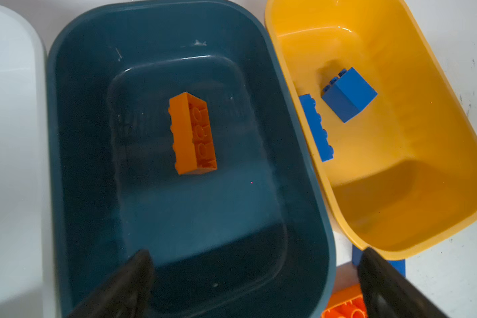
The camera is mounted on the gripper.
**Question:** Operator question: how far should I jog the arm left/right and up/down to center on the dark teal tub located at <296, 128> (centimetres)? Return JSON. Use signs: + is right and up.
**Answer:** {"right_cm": 3.4, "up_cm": 1.0}

